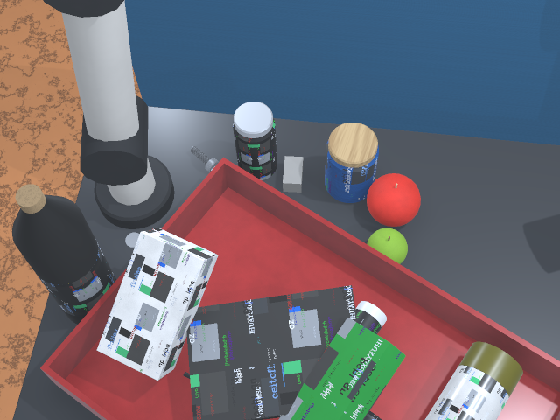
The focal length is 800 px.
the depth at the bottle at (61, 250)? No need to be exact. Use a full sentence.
The scene depth at the bottle at (61, 250) is 961 mm.
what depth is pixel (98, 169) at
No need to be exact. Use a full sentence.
The camera sees pixel (98, 169) at a depth of 1097 mm.
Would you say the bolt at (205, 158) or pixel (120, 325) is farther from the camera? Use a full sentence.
Between the bolt at (205, 158) and pixel (120, 325), the more distant from the lens is the bolt at (205, 158).
